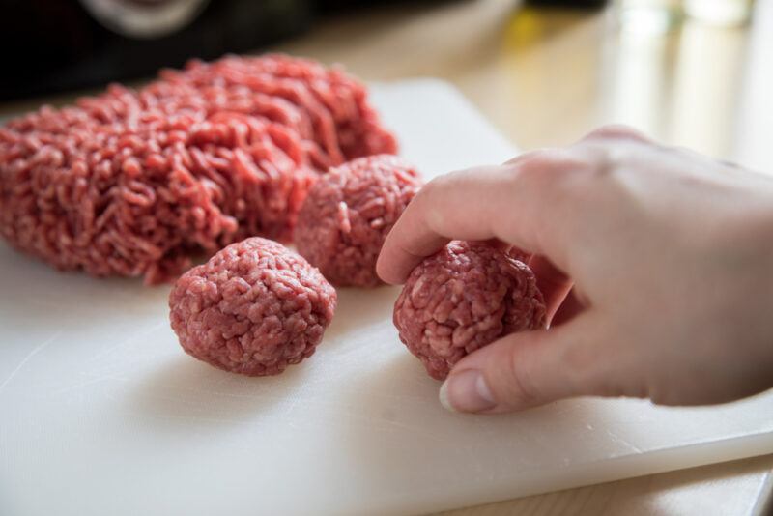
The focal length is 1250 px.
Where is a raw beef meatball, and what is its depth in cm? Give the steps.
Location: (252, 308)
Endpoints: (171, 316), (335, 301)
Size in the image = sqrt((335 - 171)^2 + (316 - 301)^2) = 165 px
Physical size ≈ 4.8 cm
Depth = focal length * physical size / size in the image = 1250 * 4.8 / 165 = 36.4 cm
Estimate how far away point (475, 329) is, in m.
0.35
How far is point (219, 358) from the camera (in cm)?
36.5
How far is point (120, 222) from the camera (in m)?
0.41
